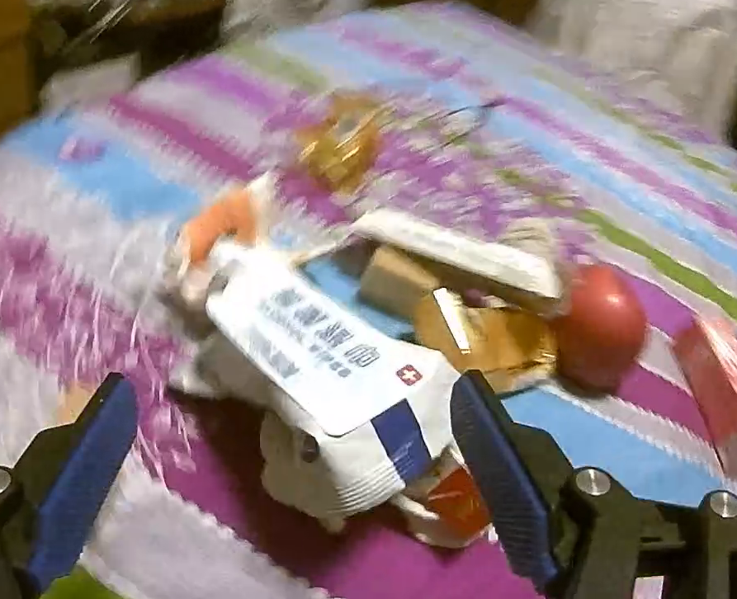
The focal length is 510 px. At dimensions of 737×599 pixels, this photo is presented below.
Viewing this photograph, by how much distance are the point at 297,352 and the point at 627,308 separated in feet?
0.611

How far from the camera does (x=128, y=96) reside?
37.3 cm

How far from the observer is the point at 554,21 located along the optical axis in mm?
1325

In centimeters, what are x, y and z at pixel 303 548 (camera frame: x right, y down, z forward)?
(-2.1, 9.2, 17.0)

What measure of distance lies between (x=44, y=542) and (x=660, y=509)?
0.330 ft

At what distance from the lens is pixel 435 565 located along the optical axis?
7.00 inches

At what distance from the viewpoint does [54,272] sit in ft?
0.738

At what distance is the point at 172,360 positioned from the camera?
212 millimetres

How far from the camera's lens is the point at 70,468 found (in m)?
0.074

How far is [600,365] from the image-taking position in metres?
0.254

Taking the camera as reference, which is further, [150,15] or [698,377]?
[150,15]

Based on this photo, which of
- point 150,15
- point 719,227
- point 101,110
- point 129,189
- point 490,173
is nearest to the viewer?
point 129,189

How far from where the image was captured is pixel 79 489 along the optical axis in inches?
2.99

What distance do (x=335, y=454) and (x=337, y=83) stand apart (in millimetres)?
442

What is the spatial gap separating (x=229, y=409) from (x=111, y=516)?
2.67 inches

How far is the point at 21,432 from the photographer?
0.163 m

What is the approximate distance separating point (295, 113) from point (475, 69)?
362 mm

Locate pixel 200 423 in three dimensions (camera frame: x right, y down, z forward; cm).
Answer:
(-6.7, 5.2, 19.4)

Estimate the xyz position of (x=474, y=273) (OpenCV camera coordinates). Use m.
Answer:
(0.053, -0.012, 0.247)

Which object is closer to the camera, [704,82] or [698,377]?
[698,377]

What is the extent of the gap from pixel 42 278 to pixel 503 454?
0.765 feet

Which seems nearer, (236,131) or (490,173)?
(236,131)

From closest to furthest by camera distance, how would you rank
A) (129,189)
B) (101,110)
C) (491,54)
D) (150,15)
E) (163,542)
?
(163,542), (129,189), (101,110), (491,54), (150,15)
